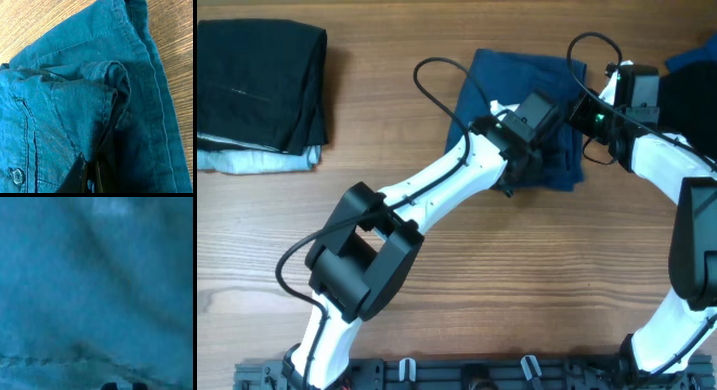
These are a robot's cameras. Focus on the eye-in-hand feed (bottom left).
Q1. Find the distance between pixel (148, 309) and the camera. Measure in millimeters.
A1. Approximately 149 millimeters

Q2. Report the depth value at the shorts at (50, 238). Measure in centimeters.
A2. Approximately 14 centimeters

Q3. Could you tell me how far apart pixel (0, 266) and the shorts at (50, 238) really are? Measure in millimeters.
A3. Approximately 22 millimeters

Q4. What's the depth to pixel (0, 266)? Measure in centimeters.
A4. Approximately 14 centimeters

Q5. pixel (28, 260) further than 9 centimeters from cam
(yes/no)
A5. Yes

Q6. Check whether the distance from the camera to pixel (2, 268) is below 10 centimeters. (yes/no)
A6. No

